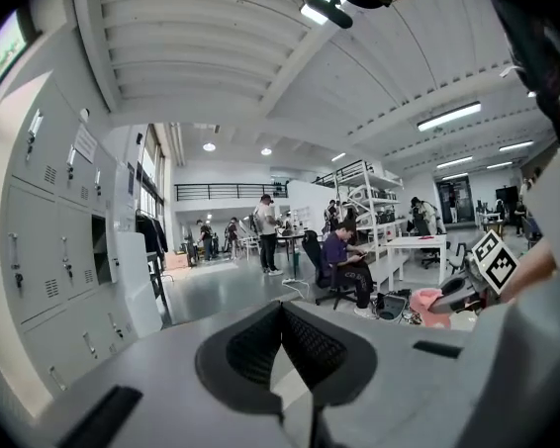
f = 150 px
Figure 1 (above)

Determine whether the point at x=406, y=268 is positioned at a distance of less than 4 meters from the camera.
yes

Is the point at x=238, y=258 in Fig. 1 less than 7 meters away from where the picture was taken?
yes

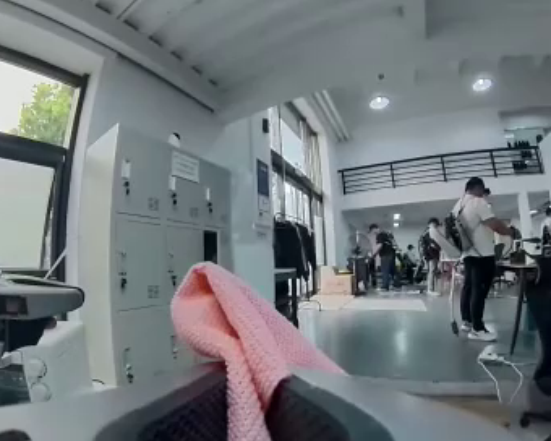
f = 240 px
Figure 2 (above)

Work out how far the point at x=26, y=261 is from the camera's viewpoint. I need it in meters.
Maybe 1.13 meters.

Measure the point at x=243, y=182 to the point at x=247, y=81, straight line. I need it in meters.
I get 1.05 meters.

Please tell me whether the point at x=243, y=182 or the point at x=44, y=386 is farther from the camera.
The point at x=243, y=182 is farther.

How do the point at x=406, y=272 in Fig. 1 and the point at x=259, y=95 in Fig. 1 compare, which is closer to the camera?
The point at x=259, y=95 in Fig. 1 is nearer the lens.

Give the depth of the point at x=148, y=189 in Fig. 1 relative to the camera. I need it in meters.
3.09 meters.

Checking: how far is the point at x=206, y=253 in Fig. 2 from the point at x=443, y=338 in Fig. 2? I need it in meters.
Roughly 2.42 meters in a straight line.

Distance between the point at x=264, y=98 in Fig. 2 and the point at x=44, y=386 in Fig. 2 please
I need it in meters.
Close to 2.32 meters.

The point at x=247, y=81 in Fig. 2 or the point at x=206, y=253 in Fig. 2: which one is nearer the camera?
Closer: the point at x=206, y=253 in Fig. 2

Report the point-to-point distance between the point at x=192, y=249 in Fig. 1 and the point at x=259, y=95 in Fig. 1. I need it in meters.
Looks like 5.08 meters.

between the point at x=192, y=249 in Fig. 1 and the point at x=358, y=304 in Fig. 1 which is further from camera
The point at x=192, y=249 in Fig. 1 sits farther back.

